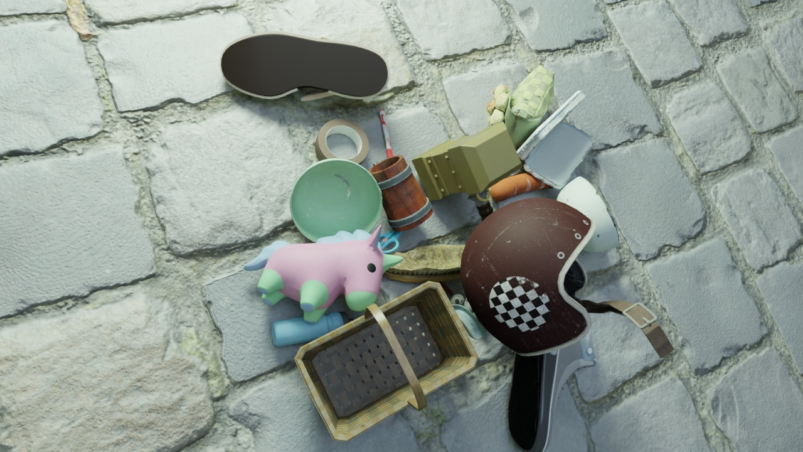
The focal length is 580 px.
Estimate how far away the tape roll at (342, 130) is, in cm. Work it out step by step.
Edges: (314, 143), (369, 143)
Actual size across the view ~ 9.8 cm
Apparent size = 369 - 314 = 55 px
Depth = focal length * actual size / apparent size = 580 * 9.8 / 55 = 103.3 cm
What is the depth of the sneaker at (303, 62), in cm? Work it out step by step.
Edges: (220, 65), (388, 69)
Actual size across the view ~ 30.3 cm
Apparent size = sqrt((388 - 220)**2 + (69 - 65)**2) = 168 px
Depth = focal length * actual size / apparent size = 580 * 30.3 / 168 = 104.6 cm
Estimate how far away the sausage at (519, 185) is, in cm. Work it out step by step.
Edges: (490, 194), (540, 180)
Actual size across the view ~ 10.4 cm
Apparent size = sqrt((540 - 490)**2 + (194 - 180)**2) = 52 px
Depth = focal length * actual size / apparent size = 580 * 10.4 / 52 = 116.0 cm
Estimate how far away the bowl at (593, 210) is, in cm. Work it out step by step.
Edges: (570, 181), (607, 251)
Actual size across the view ~ 15.3 cm
Apparent size = sqrt((607 - 570)**2 + (251 - 181)**2) = 79 px
Depth = focal length * actual size / apparent size = 580 * 15.3 / 79 = 112.3 cm
